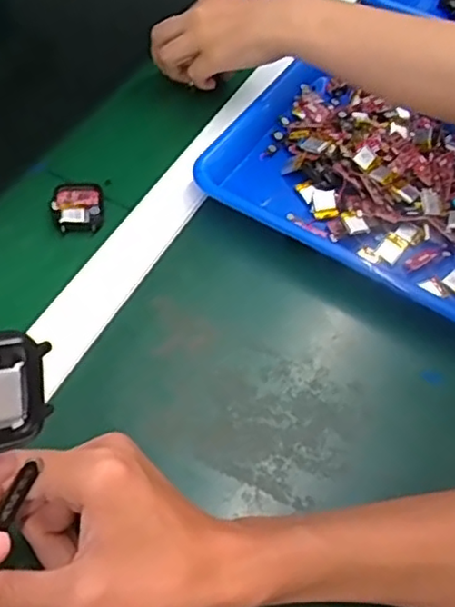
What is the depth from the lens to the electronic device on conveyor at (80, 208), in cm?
49.0
